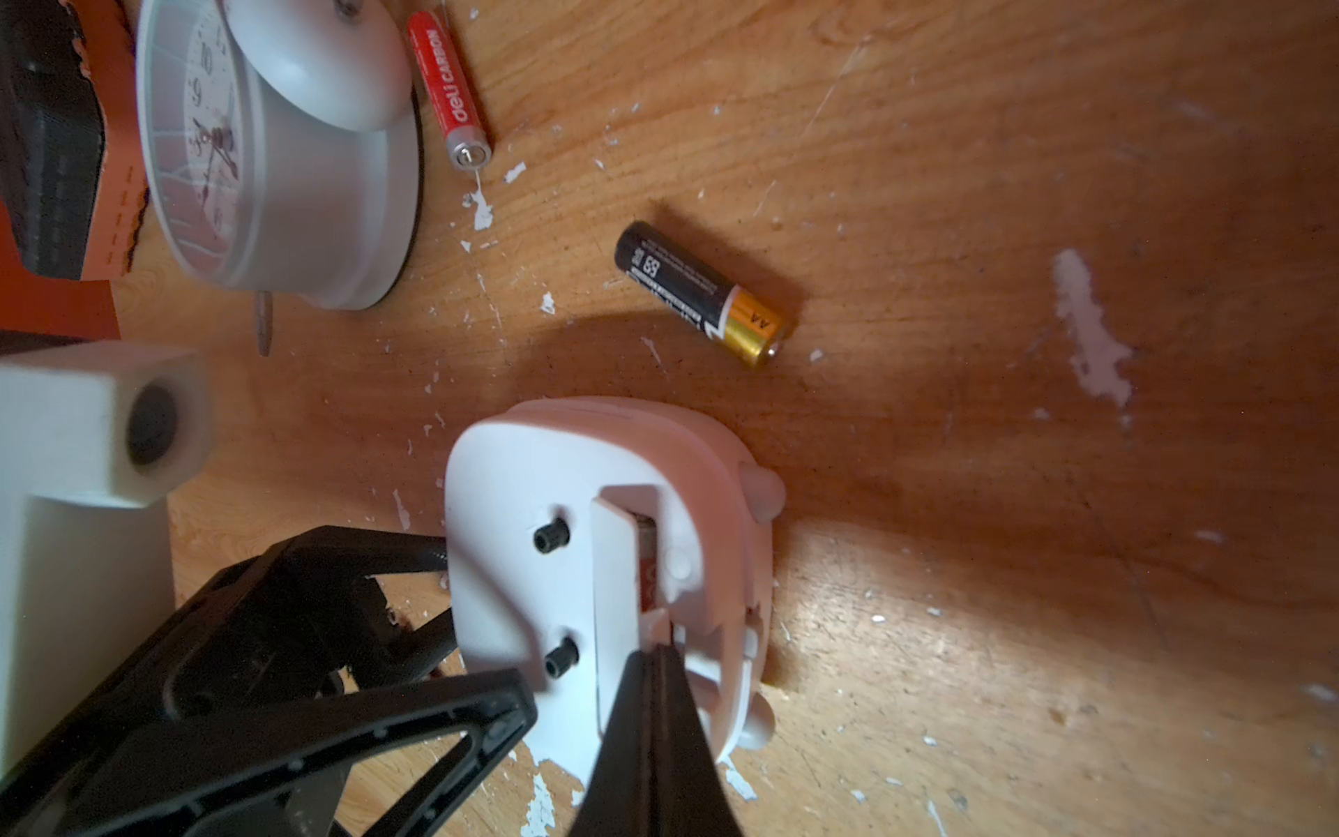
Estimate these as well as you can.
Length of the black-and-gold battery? 4.9 cm
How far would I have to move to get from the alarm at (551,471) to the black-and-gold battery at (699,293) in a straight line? 5.3 cm
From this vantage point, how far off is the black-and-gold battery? 11.4 cm
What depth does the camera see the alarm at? 11.0 cm
